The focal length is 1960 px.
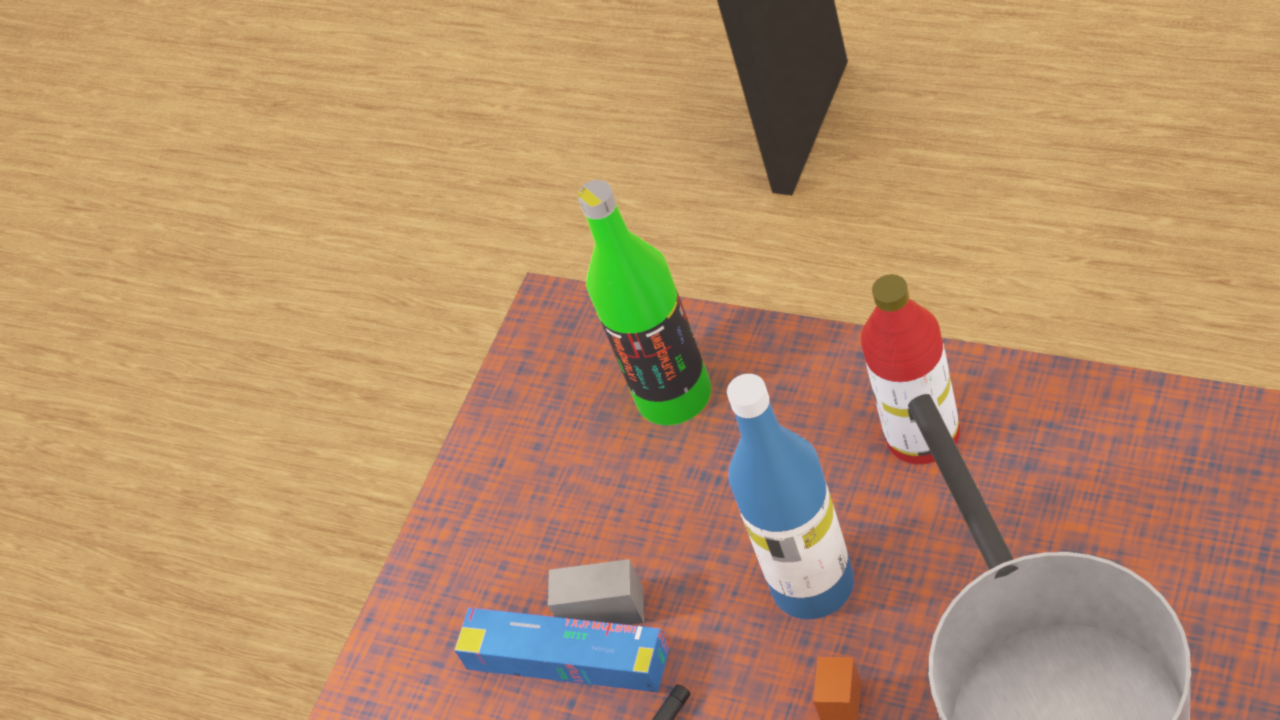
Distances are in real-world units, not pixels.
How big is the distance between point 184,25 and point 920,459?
249.5 centimetres

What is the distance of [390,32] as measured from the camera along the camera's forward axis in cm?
371.1

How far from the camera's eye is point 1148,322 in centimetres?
291.2

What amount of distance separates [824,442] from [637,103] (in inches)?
66.73

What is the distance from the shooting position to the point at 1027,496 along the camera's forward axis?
5.750 ft

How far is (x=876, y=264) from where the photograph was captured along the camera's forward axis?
3100 millimetres

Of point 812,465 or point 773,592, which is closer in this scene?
point 812,465

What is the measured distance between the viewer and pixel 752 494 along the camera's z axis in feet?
5.206

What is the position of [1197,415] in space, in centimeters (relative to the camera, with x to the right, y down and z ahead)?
(50.0, 5.0, 176.0)

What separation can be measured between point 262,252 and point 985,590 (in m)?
2.108

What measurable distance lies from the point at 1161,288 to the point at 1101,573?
1447 millimetres

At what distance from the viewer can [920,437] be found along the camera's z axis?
1.764 metres

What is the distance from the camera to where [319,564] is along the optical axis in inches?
118.75

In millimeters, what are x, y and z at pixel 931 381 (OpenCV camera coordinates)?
(254, 19, 1707)

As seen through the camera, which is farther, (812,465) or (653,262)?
(653,262)

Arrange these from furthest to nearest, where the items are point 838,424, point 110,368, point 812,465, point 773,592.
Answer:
point 110,368
point 838,424
point 773,592
point 812,465

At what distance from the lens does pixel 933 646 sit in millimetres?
1560
